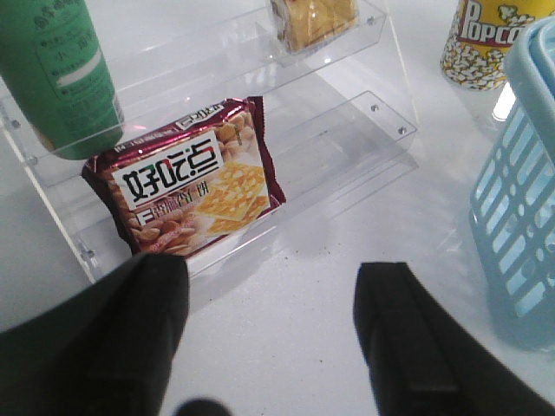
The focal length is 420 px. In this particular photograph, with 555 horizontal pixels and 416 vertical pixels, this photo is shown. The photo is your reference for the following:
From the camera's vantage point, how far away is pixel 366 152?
480 millimetres

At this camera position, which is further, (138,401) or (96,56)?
(96,56)

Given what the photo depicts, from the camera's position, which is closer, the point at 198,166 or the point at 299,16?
the point at 198,166

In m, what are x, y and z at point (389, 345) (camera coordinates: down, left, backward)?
(0.030, -0.021, -0.082)

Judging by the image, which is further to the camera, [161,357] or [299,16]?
[299,16]

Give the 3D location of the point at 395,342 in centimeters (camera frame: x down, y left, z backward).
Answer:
(2.9, -2.2, -8.1)

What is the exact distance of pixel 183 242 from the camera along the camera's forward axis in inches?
14.03

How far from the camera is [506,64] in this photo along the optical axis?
302 mm

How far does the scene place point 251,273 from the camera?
0.385 metres

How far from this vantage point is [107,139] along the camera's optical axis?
0.316 meters

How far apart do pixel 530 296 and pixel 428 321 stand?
0.942 ft

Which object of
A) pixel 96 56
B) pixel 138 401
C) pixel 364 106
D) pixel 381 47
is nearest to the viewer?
pixel 138 401

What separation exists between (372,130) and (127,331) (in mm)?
450

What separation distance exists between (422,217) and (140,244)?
10.65 inches

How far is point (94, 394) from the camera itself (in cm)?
7.1

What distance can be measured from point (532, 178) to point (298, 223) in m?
0.201

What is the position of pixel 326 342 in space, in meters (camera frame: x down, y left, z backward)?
(0.127, -0.040, -0.351)

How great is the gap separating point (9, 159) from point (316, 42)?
0.347m

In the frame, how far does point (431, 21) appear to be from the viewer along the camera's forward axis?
0.640 meters

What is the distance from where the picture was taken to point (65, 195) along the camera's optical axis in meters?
0.434

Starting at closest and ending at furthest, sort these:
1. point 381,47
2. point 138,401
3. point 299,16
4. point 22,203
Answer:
1. point 138,401
2. point 299,16
3. point 22,203
4. point 381,47

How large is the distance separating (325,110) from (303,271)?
0.717 ft

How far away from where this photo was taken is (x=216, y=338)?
351mm
